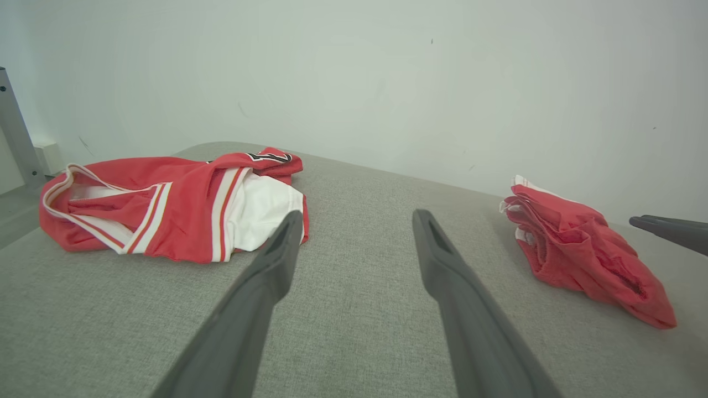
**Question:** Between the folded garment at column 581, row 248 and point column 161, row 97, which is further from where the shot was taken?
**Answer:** Ranking point column 161, row 97 and the folded garment at column 581, row 248 by depth, the farther comes out as point column 161, row 97.

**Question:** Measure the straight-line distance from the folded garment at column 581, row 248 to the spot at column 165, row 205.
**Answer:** Measured in 3D, the distance from the folded garment at column 581, row 248 to the spot at column 165, row 205 is 16.0 in.

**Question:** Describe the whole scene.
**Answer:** Two crumpled red and white fabric items lie on a plain greyish surface, one on the left and one on the right, with a pale wall behind them. Two dark gripper fingers reach in from the bottom of the view, with an empty stretch of surface between the cloth items. Part of another dark object pokes in from the right edge.

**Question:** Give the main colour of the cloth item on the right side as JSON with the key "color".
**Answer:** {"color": "red"}

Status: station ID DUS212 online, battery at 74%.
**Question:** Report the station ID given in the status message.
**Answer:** DUS212

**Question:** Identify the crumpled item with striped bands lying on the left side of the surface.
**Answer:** It is a crumpled piece of clothing made of fabric, possibly a sports garment.

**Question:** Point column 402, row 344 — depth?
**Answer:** Point column 402, row 344 lies at roughly 8.4 in from the camera.

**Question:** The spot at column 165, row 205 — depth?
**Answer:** The camera is separated from the spot at column 165, row 205 by 9.5 in.

